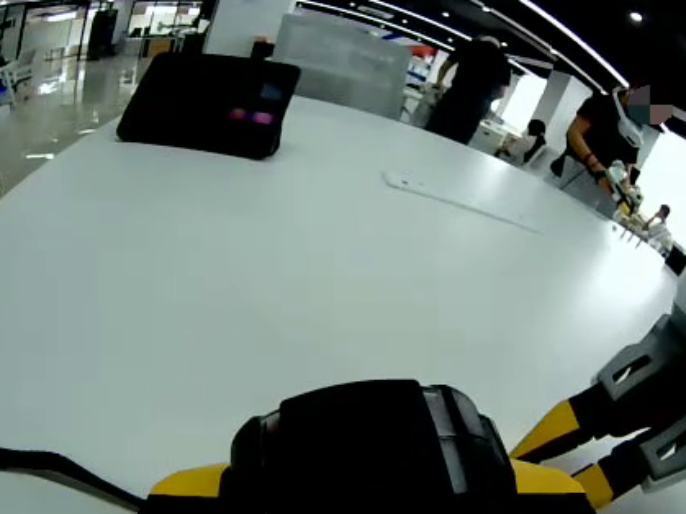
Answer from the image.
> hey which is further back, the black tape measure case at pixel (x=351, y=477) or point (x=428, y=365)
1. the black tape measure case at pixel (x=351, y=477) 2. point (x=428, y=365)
2
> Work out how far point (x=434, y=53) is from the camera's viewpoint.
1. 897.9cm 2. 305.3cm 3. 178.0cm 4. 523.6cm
4
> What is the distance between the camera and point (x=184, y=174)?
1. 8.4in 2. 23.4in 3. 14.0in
3
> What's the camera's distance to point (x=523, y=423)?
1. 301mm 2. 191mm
2
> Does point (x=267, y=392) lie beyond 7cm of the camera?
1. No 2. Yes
2
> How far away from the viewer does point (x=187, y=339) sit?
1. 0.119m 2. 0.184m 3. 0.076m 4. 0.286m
2
